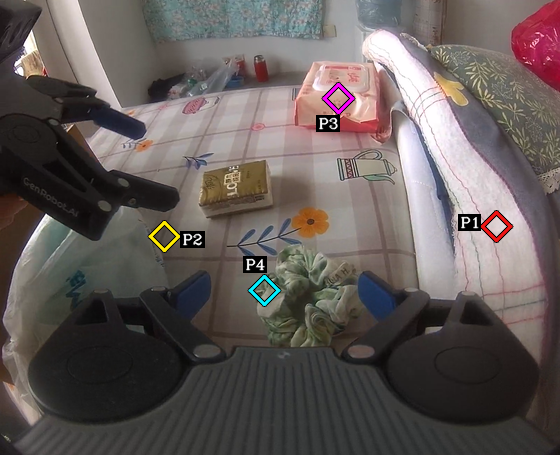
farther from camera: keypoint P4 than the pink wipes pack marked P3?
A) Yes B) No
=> B
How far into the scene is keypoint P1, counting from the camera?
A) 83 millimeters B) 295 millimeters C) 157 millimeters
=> C
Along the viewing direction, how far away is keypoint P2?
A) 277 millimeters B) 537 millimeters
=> A
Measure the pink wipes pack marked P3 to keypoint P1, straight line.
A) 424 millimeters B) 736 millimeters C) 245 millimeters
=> C
